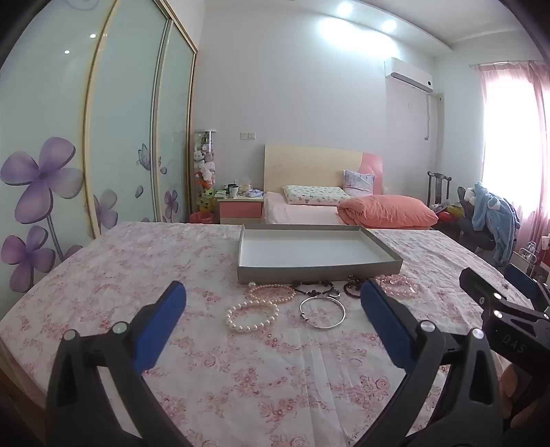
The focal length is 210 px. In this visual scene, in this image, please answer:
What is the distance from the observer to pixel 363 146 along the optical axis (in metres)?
2.399

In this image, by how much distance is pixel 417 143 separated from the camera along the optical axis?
2419 mm

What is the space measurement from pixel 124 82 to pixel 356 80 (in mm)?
2536

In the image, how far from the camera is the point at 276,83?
6.790 ft

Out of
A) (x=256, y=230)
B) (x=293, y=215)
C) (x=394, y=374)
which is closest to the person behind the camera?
(x=394, y=374)

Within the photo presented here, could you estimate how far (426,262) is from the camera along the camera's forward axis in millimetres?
427

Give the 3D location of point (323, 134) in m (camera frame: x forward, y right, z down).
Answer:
(2.318, 0.597, -1.079)

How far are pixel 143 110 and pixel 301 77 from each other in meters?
1.817

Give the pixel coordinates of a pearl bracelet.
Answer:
(252,316)

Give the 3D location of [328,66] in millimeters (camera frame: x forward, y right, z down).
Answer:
(2017, 679, -1964)

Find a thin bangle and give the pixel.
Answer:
(322, 312)

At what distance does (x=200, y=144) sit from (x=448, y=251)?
7.516 ft

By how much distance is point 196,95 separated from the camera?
2.027 m

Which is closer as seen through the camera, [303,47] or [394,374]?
[394,374]

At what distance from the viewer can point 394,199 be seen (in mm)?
1421

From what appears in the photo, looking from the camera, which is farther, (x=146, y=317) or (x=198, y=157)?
(x=198, y=157)

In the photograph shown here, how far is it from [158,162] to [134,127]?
427 millimetres

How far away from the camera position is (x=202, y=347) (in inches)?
8.43

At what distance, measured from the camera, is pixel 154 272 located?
0.352 metres
